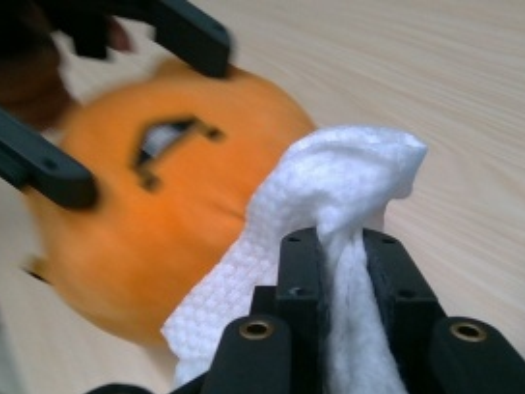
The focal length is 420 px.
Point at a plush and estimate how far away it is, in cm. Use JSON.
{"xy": [176, 223], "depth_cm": 12.3}
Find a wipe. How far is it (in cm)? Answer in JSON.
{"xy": [350, 174], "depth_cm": 10.3}
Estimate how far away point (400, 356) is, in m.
0.076
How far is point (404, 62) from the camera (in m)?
0.323
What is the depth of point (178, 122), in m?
0.142
